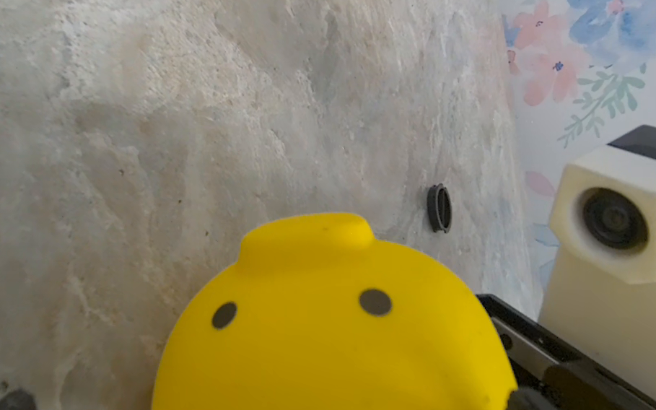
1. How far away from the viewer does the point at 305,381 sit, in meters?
0.109 m.
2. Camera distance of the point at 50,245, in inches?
4.9 in.
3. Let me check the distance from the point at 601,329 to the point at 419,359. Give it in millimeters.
103 mm.
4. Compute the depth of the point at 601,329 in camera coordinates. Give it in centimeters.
18.6 cm.
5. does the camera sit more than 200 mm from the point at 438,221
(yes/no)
Yes.
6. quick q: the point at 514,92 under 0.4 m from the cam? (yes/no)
No.
